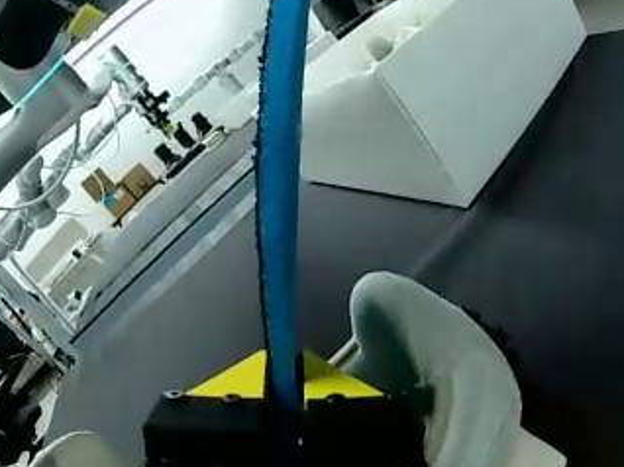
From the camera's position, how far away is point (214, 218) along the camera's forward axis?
3.257ft

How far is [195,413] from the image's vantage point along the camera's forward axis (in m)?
0.08

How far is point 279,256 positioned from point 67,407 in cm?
76.4

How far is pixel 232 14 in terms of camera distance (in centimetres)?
418.0

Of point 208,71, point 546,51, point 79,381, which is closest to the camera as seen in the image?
point 546,51

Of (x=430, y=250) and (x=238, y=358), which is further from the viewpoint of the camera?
(x=238, y=358)

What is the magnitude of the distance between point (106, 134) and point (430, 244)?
7.338ft

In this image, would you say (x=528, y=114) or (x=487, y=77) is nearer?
(x=487, y=77)

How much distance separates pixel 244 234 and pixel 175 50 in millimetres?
4181

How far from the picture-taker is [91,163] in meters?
3.79

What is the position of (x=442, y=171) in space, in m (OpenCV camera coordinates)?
(0.105, -0.048, 0.316)

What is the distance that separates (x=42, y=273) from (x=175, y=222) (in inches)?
147.08

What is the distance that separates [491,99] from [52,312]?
81.35 inches

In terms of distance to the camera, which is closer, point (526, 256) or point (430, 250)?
point (526, 256)

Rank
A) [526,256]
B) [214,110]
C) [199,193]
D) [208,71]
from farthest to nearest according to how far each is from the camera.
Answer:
[214,110]
[208,71]
[199,193]
[526,256]

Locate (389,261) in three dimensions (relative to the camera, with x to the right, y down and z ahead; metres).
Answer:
(0.067, 0.025, 0.353)

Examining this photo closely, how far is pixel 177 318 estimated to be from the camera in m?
0.59

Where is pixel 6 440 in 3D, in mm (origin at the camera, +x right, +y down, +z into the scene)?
(-2028, 1475, 1973)

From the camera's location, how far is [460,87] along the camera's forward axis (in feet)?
1.00

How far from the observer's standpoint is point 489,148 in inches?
12.90

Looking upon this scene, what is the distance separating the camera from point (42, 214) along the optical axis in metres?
1.39

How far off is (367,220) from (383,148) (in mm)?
96

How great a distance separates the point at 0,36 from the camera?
0.27m
